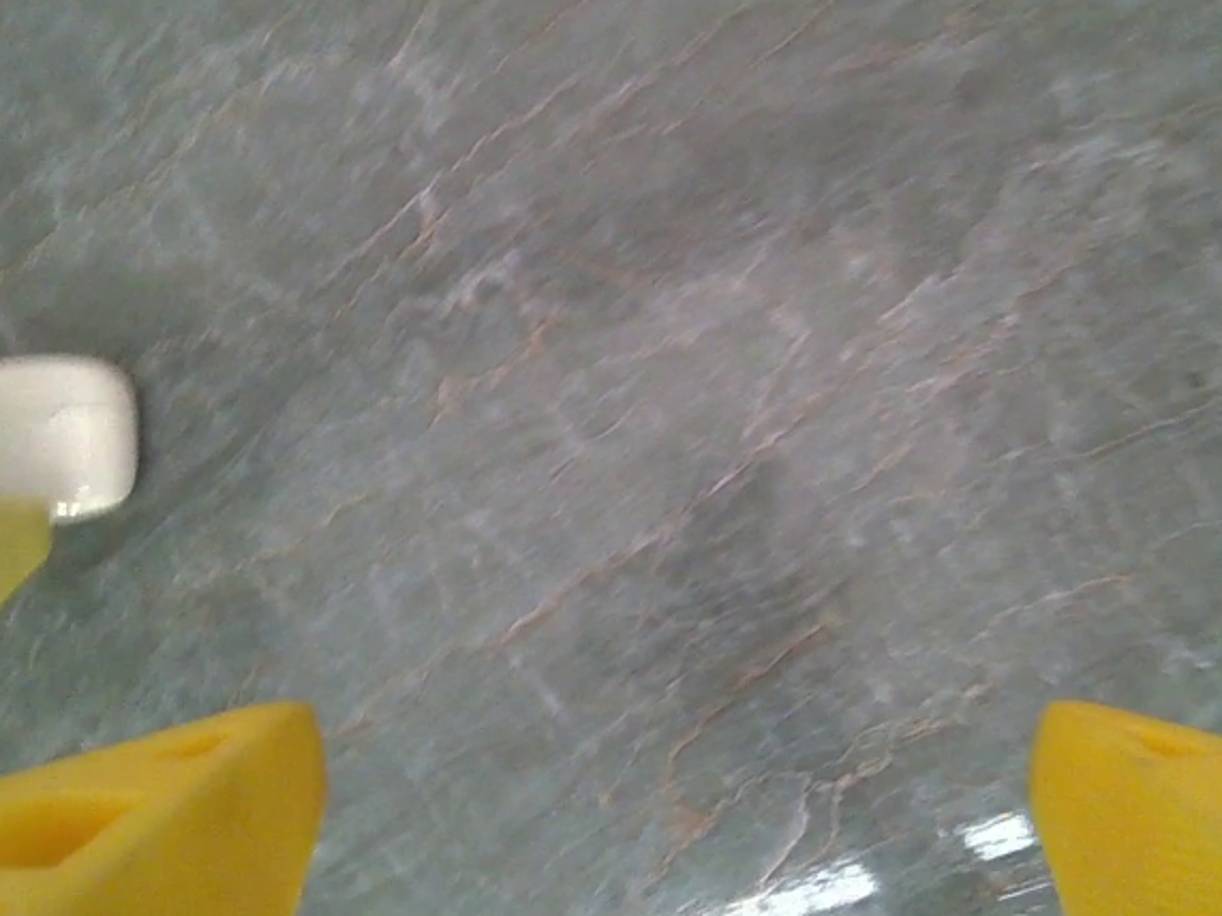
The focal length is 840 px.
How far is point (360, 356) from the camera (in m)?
0.246
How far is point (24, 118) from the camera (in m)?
0.259
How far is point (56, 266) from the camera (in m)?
0.254
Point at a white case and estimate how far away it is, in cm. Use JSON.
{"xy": [56, 435], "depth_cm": 23.4}
